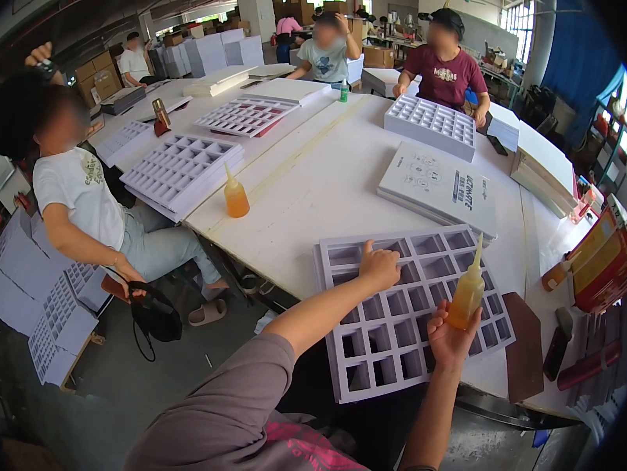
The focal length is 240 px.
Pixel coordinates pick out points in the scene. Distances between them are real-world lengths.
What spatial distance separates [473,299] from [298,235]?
0.445 m

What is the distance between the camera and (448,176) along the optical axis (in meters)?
0.730

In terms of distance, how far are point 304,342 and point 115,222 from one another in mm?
765

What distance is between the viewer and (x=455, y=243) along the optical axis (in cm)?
60.0

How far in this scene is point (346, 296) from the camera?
1.327ft

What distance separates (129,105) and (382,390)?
2.665 metres

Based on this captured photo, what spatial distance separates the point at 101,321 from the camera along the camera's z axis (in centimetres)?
100.6

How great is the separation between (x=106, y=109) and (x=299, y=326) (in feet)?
9.022

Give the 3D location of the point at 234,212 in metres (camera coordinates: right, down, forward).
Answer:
(-0.224, -0.066, 0.659)

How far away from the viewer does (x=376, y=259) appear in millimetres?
484

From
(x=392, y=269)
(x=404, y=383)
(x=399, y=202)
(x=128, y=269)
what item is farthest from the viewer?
(x=399, y=202)

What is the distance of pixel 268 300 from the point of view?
3.905 ft

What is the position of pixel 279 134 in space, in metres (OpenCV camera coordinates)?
(-0.136, -0.420, 0.932)

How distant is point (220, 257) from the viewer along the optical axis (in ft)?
2.974

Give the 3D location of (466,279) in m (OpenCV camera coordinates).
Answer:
(0.284, 0.080, 0.373)

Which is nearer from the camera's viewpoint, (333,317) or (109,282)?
(333,317)

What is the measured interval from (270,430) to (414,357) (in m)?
0.300

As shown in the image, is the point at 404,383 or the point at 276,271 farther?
the point at 276,271

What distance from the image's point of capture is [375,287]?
1.439ft

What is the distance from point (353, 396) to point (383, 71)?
2389 mm

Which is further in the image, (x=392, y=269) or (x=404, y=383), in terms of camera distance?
(x=392, y=269)

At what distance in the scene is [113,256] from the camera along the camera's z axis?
18.79 inches

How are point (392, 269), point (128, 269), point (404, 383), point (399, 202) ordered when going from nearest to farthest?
point (404, 383) < point (392, 269) < point (128, 269) < point (399, 202)
